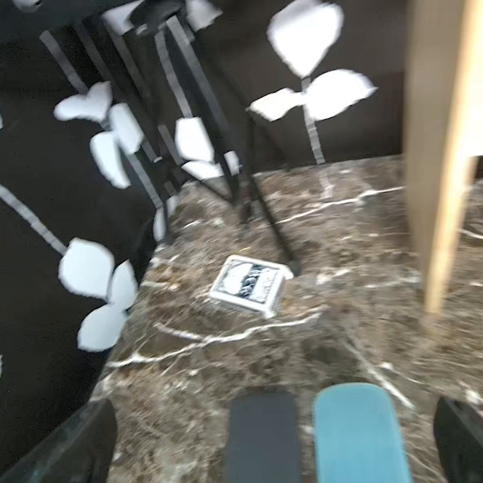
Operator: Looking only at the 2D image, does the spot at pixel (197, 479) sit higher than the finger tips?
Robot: no
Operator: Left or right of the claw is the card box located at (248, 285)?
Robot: left
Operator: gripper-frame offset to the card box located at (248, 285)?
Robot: left by 37 millimeters, down by 165 millimeters, forward by 291 millimeters
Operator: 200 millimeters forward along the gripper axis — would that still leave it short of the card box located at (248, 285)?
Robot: yes
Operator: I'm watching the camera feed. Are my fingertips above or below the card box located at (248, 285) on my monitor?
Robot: below
